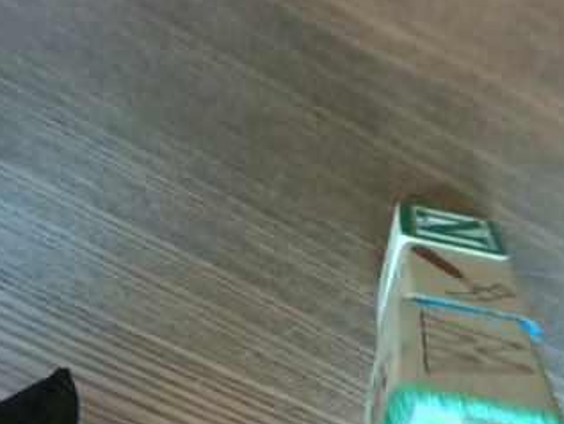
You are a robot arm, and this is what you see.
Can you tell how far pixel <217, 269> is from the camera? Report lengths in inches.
Depth: 7.6 in.
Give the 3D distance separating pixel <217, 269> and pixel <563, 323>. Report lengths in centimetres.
That's roughly 11.4 cm.
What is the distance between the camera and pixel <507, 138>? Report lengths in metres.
Estimated at 0.162 m.
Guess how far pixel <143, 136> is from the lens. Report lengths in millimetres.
Pixel <143, 136> sits about 183 mm away.
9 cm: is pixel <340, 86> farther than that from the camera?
Yes.
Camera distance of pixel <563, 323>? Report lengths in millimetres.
Looks like 178 mm.
